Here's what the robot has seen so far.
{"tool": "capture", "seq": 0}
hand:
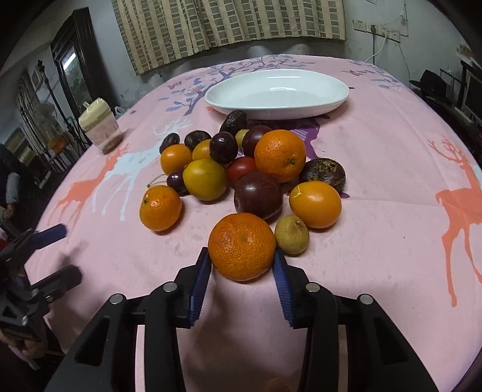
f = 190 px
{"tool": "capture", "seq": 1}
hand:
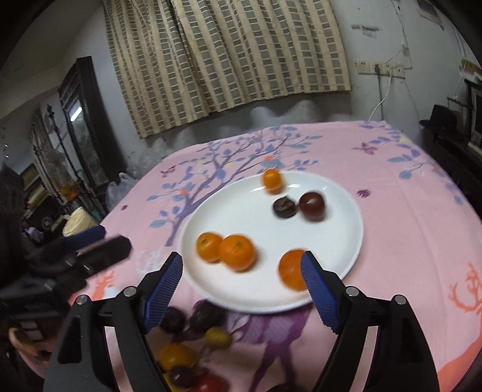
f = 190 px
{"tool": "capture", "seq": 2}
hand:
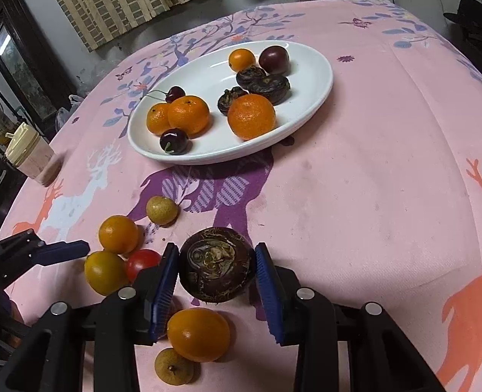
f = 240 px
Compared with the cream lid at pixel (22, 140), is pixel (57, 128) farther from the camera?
Yes
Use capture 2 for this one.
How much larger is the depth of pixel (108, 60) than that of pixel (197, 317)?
96.2 centimeters
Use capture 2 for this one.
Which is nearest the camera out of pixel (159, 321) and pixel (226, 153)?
Pixel (159, 321)
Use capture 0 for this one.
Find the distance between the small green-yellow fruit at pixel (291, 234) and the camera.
11.3 centimeters
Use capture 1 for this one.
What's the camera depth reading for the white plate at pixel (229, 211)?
32.5 centimeters
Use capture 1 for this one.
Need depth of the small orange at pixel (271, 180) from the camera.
31.1 centimeters
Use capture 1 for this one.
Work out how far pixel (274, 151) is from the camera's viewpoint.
47.5 centimeters
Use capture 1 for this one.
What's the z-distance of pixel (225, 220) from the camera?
31.2 centimeters
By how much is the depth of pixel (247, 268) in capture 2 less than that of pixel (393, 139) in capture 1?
24.4 centimeters
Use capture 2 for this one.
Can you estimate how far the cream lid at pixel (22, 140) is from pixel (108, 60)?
115.5 centimeters
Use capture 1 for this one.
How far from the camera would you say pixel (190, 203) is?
39.7 centimeters
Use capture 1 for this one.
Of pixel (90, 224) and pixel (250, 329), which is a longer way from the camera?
Pixel (90, 224)
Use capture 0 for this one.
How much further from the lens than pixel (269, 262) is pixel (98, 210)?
10.0 centimeters
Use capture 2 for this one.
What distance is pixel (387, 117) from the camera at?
18.4 centimeters
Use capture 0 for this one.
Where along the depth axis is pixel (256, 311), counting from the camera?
10.4 centimeters
